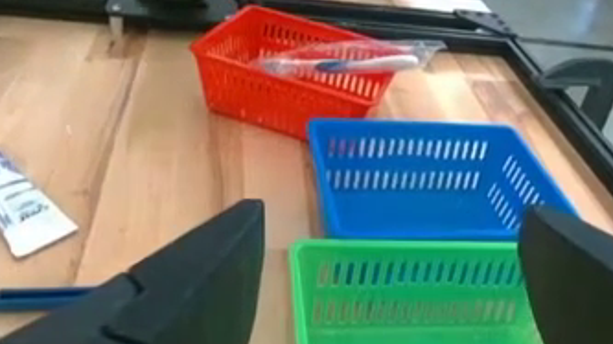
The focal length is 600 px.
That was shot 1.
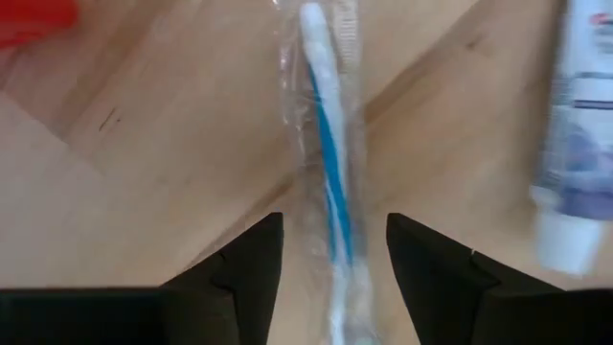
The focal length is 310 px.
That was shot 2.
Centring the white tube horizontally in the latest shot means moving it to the left.
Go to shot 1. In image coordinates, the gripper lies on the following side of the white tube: right.
